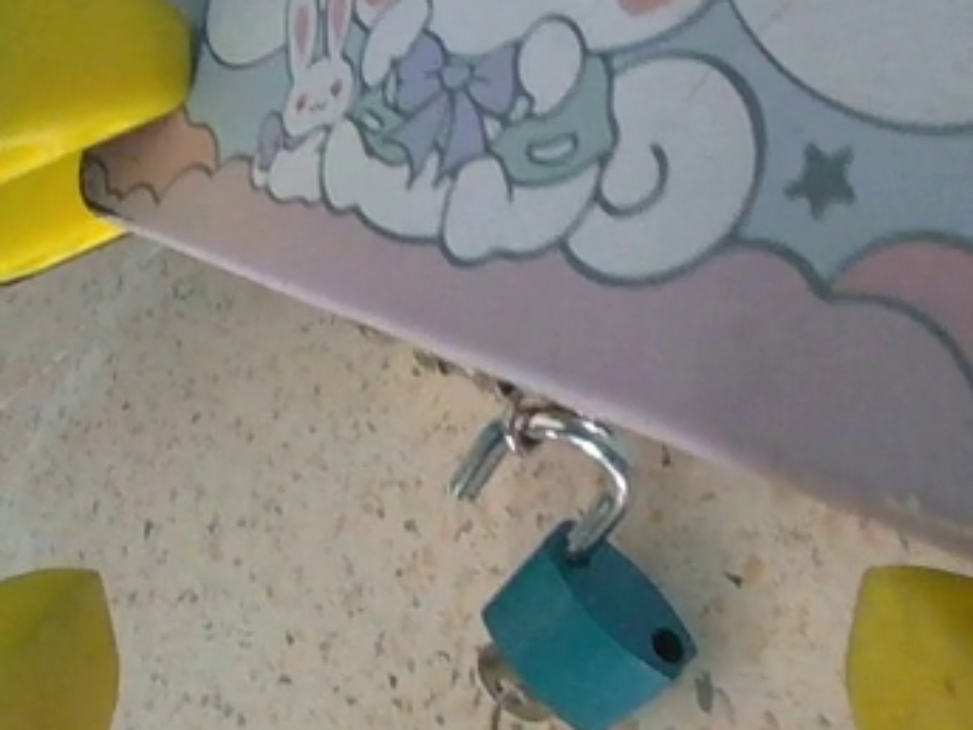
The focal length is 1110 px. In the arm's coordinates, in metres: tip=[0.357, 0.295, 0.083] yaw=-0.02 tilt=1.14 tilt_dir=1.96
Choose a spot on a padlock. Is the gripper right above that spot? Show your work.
Padlock: at (586, 640)
Going straight down, the gripper lands at: (481, 624)
Error right in the image ≈ -0.027 m (measured parallel to the ground, though from here the point appears right of the landing spot)
Error up in the image ≈ 0.007 m
Image right, in the arm's axes = (cos(yaw), sin(yaw)) = (cos(-0.02), sin(-0.02)) = (1.000, -0.020)
Image up, in the arm's axes = (-sin(yaw), cos(yaw)) = (0.020, 1.000)
Move = error right × image right + error up × image up = -0.027 × (1.000, -0.020) + 0.007 × (0.020, 1.000) = (-0.027, 0.008) m
Target = tip + move = (0.357, 0.295) + (-0.027, 0.008) = (0.330, 0.303) m
Distance to move = √((-0.027)² + 0.008²) = 0.028 m
Lined up (within 0.02 m)? 0.028 ≥ 0.02, so no
